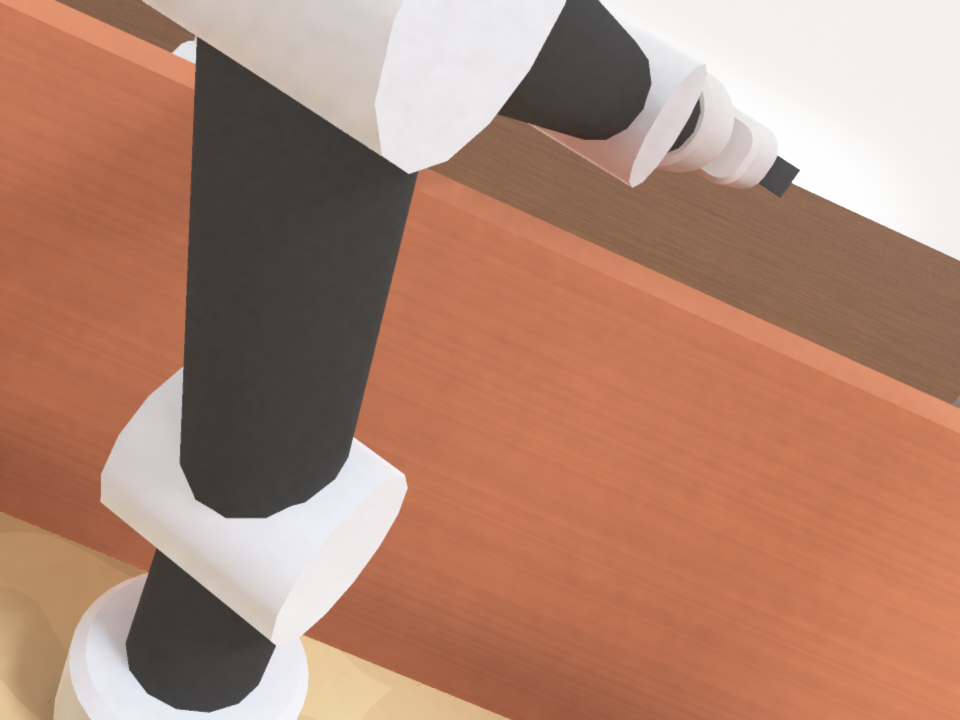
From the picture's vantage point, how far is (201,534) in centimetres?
26.2

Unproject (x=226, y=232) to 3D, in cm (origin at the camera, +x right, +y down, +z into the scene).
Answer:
(-4.7, -2.4, 19.3)

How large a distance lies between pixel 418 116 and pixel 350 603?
1.011 feet

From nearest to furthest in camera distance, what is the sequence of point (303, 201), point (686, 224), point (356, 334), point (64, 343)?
point (303, 201)
point (356, 334)
point (64, 343)
point (686, 224)

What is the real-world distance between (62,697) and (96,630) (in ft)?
0.071

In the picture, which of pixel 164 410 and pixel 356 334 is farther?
pixel 164 410

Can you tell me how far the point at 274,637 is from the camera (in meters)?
0.267

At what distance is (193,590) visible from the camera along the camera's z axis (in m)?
0.281

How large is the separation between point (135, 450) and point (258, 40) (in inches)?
5.71

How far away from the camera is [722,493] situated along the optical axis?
1.235ft

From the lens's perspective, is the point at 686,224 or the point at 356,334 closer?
the point at 356,334

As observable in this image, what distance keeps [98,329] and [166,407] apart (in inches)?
5.05

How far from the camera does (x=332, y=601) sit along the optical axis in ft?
0.979

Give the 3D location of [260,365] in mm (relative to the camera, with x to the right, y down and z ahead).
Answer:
(-46, 1, 215)

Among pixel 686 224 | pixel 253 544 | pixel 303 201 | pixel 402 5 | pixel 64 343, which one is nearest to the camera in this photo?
pixel 402 5

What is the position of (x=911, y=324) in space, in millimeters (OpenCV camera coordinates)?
(1476, -121, 3528)

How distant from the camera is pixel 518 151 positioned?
132.28 inches

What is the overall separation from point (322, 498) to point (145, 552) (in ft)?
0.673

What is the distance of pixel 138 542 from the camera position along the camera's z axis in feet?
1.411

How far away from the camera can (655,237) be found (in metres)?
3.230

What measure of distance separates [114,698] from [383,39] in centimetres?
23.4

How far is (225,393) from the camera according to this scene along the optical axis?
22.5 cm
